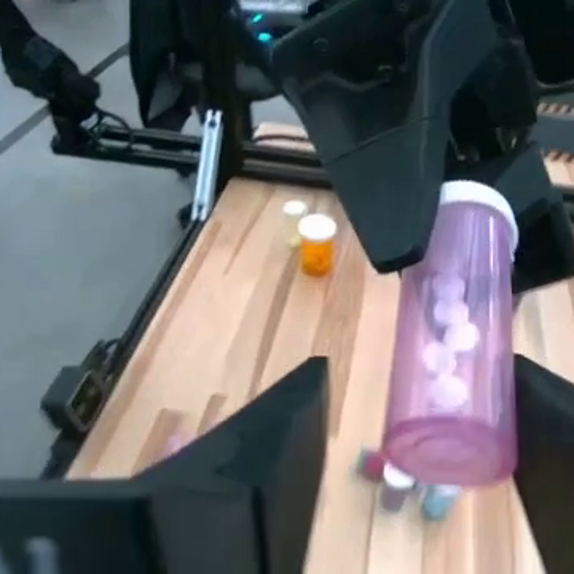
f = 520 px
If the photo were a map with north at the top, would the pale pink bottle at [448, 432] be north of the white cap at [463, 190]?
no
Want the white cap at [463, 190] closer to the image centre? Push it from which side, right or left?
right
